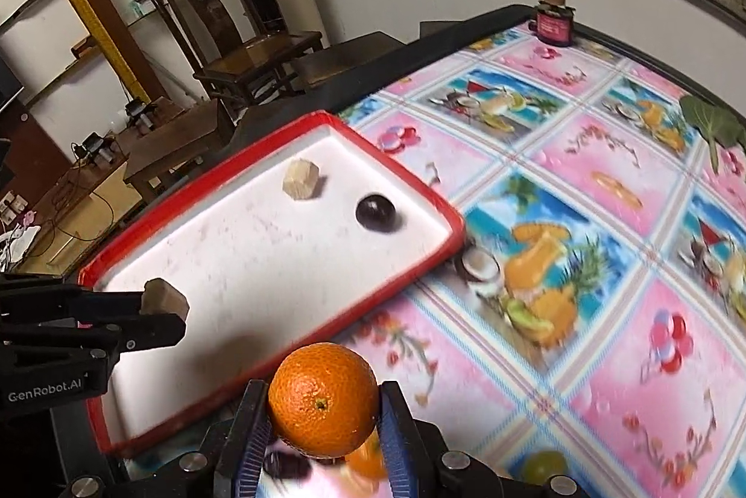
1. Which 3D move takes the tan chunk at pixel column 299, row 184 to the tray at pixel column 272, row 274, stated as camera left/right, up/down and forward/back distances? Answer in m. Use signs: + is right and up and forward. Answer in JSON.
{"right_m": -0.019, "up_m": -0.075, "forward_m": -0.015}
2. Does the dark wrinkled fruit at pixel column 376, row 213 come in wider than 0.07 metres? Answer in JSON.
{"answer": false}
3. the spot where the dark wrinkled fruit at pixel column 376, row 213 is: what camera-relative move (left/right, up/down, forward/back) gets the tan chunk at pixel column 299, row 184 there? Answer in m. Positive means right and up and forward. Answer in JSON.
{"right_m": 0.057, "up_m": -0.033, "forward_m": -0.038}
